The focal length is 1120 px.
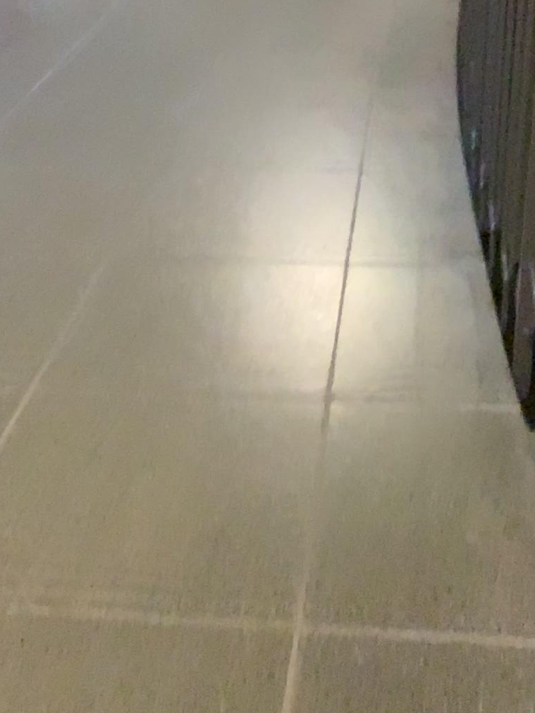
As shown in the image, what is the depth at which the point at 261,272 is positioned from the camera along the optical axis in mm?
3037

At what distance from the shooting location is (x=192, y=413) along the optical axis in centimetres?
248

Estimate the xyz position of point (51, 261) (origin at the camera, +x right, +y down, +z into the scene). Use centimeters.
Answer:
(-61, -27, 314)

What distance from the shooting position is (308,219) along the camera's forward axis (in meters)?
3.31

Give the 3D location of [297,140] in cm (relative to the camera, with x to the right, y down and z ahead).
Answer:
(10, -75, 385)

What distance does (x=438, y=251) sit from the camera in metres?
3.11

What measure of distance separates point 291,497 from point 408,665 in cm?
47

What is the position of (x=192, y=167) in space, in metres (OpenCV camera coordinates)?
(-0.25, -0.63, 3.69)

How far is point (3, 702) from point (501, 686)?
788 mm

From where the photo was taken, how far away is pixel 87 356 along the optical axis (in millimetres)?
2701

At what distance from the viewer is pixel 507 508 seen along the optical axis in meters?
2.18

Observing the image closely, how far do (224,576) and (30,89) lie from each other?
9.75 feet

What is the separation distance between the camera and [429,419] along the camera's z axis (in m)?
2.44

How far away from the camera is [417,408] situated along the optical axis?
247cm

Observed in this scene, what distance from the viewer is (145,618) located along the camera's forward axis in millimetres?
1970
